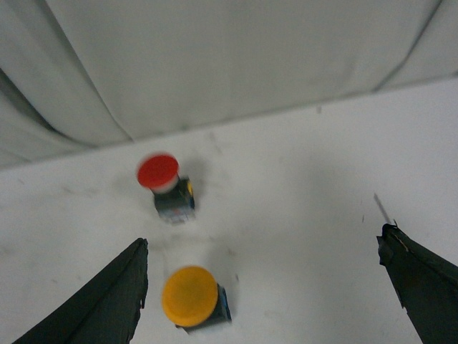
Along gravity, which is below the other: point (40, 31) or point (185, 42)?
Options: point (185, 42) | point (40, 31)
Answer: point (185, 42)
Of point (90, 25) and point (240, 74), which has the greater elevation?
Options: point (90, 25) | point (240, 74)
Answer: point (90, 25)
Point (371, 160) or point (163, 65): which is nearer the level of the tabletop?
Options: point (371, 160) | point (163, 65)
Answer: point (371, 160)
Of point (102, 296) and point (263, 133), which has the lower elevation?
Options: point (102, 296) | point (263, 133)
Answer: point (263, 133)
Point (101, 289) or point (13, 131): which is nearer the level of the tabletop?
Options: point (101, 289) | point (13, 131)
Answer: point (13, 131)
